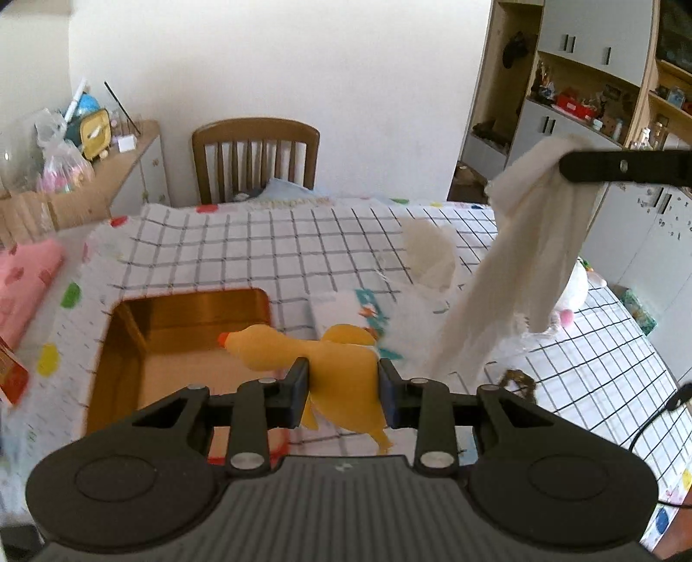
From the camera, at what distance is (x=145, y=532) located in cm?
3.4

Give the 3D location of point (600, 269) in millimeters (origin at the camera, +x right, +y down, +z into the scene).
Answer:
(1796, -131, 1719)

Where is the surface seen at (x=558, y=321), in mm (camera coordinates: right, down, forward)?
(317, 49, 396)

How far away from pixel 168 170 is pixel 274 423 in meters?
1.25

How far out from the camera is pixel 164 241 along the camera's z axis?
0.47 meters

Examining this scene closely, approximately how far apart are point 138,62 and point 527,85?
2.70 m

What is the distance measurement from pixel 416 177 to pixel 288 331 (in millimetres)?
1241

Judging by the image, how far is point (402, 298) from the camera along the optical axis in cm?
40.7

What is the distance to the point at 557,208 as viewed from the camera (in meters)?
0.15

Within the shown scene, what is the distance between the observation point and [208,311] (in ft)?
1.13

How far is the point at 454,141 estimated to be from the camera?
1.32 m

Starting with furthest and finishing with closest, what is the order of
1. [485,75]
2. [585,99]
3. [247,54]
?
1. [485,75]
2. [585,99]
3. [247,54]

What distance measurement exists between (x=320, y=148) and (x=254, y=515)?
4.244ft

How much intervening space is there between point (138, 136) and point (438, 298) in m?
1.04

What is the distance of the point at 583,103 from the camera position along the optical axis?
5.418 ft

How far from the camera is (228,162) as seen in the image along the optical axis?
3.548 feet

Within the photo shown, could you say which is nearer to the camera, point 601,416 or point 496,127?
point 601,416

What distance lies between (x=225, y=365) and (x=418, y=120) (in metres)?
1.26

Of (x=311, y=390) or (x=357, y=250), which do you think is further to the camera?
(x=357, y=250)

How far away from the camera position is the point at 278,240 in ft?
1.66

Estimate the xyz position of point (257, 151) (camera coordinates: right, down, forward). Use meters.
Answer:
(-0.307, -0.499, 1.075)

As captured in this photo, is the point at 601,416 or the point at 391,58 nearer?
the point at 601,416

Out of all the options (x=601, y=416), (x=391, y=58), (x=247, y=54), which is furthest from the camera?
(x=391, y=58)
